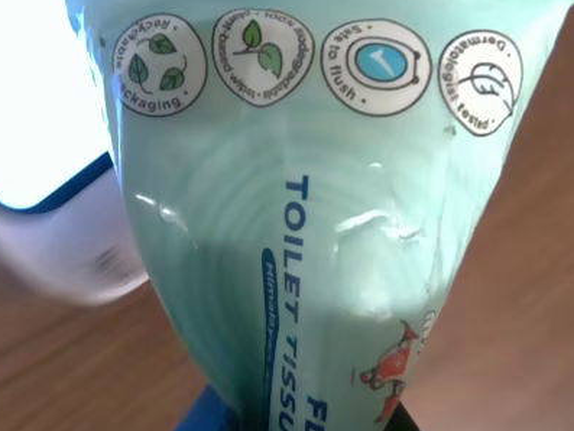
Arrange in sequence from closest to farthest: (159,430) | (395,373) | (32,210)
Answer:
(395,373), (32,210), (159,430)

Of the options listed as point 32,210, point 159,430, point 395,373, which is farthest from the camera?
point 159,430

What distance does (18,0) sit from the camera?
12.8cm

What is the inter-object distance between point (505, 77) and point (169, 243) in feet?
0.197

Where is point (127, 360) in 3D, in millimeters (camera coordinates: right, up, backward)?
(-65, -59, -190)

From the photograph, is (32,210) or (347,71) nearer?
(347,71)

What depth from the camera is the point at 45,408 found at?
0.619 ft

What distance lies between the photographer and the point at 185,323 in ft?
0.251

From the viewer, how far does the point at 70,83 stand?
132 mm

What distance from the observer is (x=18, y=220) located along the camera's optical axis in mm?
131

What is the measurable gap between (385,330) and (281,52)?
0.150 ft

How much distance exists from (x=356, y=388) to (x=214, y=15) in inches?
2.50

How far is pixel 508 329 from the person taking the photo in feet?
0.608

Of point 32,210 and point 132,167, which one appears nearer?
point 132,167

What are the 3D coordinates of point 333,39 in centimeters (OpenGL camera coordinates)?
(0.7, 2.8, -7.5)

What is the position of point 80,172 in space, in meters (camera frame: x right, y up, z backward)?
(-0.059, 0.012, -0.134)

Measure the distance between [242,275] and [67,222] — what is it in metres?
0.085

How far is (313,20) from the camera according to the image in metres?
0.076

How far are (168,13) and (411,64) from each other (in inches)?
1.65

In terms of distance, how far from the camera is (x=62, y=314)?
0.195 meters

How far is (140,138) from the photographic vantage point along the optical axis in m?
0.078

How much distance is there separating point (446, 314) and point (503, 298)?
2.4 cm
